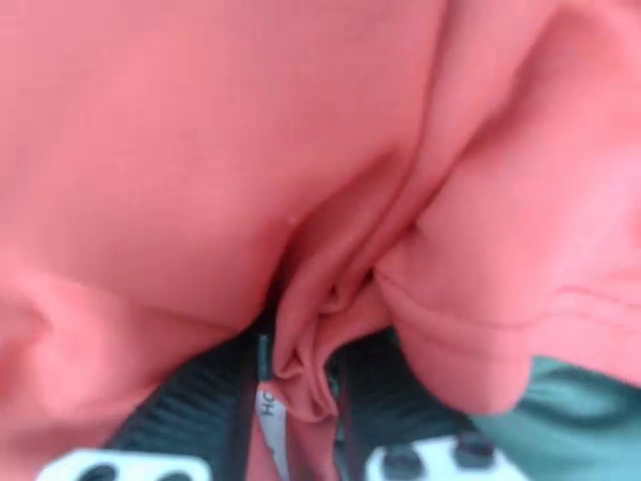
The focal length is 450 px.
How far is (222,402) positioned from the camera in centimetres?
9.3

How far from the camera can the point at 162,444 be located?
81 mm

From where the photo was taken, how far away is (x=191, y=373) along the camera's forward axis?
101 millimetres

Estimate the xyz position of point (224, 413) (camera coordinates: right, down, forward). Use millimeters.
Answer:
(-19, 34, 90)

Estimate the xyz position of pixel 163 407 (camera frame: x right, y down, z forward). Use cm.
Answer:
(-3.1, 3.3, 9.0)

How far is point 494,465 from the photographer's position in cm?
7.2

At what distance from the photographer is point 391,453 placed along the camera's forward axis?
75 mm

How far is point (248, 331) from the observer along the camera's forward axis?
0.120 m

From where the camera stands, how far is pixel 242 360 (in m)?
0.108

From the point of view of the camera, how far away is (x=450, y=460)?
0.241 ft

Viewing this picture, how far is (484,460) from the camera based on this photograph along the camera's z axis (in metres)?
0.073

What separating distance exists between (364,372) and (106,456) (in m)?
0.052

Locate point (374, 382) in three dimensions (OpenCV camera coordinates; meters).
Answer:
(0.012, 0.030, 0.097)
